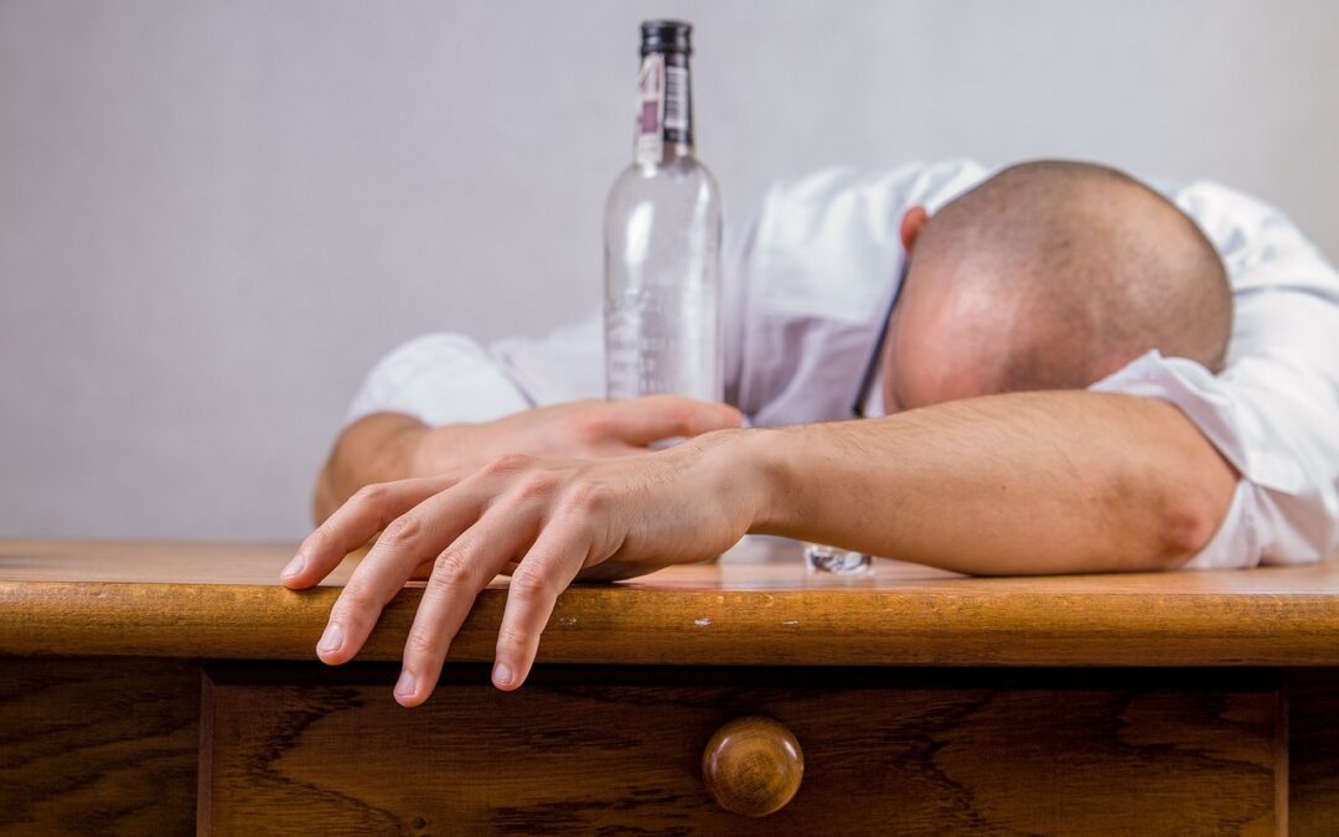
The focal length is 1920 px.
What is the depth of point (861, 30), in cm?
182.9
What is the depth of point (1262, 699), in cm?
87.4
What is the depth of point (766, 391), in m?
1.727
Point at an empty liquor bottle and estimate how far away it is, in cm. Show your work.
Position in the image: (663, 239)
Edges: (663, 20), (663, 389)
Span in pixels = 389 - 20 = 369 px
True span ~ 23.0 cm
Depth = focal length * true span / span in pixels = 1920 * 23.0 / 369 = 119.7 cm
